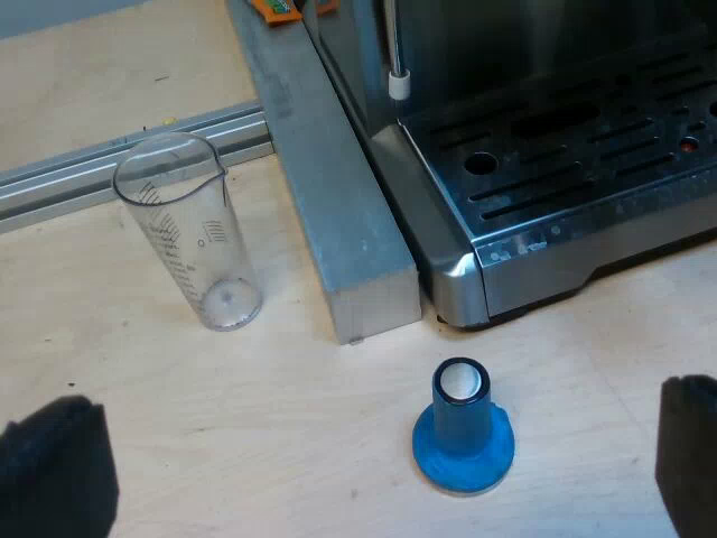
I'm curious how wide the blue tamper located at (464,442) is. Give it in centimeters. 4.6 centimeters
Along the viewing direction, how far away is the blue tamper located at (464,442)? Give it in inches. 12.3 inches
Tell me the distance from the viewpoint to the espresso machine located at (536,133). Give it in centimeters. 40.6 centimeters
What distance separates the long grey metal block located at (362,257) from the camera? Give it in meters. 0.367 meters
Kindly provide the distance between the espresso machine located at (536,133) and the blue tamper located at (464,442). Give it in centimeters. 19.6 centimeters
